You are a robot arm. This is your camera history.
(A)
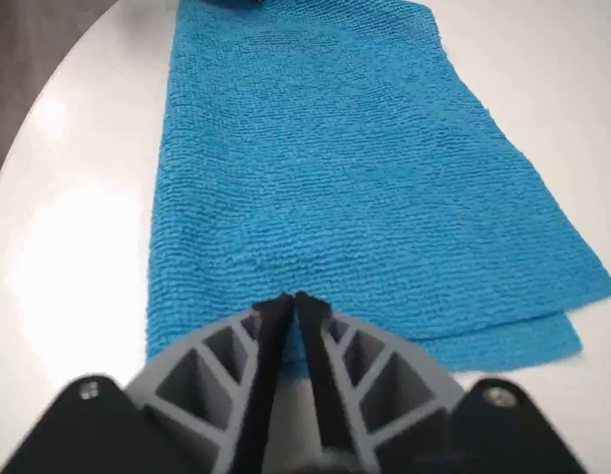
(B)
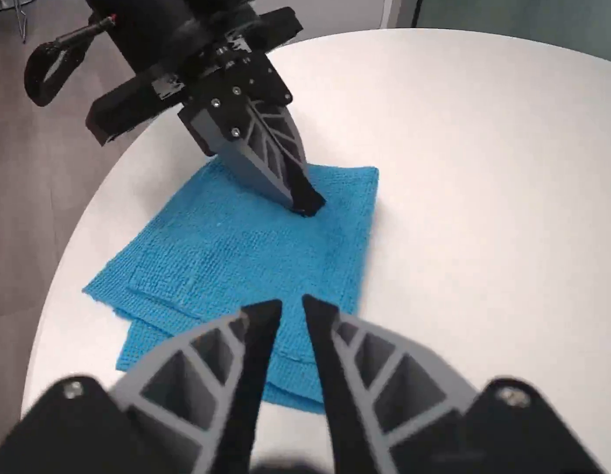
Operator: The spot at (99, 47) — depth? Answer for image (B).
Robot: 85.8 inches, roughly.
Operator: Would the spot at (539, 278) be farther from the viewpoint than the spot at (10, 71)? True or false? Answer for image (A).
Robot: false
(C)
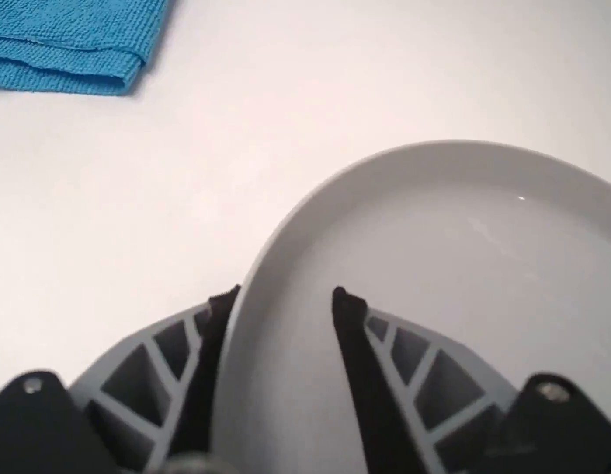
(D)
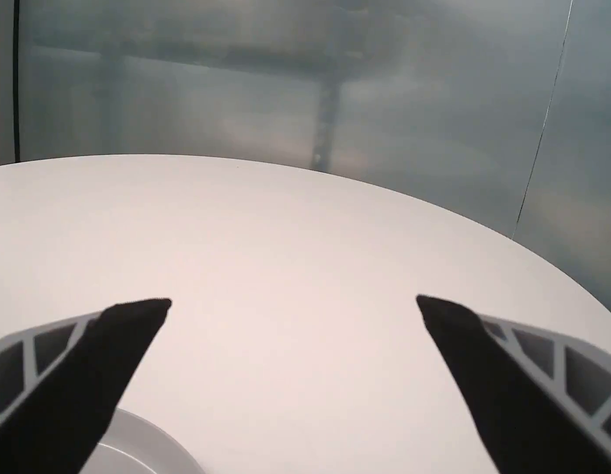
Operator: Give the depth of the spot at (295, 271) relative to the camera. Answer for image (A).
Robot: Close to 5.2 inches.
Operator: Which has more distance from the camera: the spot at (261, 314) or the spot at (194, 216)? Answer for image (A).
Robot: Farther: the spot at (194, 216)
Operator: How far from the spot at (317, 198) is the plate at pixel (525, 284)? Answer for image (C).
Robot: Somewhere around 3.1 inches.
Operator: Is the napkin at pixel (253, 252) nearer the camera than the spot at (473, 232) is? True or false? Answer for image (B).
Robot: true
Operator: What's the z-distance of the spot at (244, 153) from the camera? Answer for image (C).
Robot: Somewhere near 6.2 inches.
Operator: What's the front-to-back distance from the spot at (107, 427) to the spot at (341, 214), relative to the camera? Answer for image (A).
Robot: The gap is 3.1 inches.
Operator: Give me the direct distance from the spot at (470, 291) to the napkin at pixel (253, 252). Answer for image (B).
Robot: My estimate is 4.8 inches.
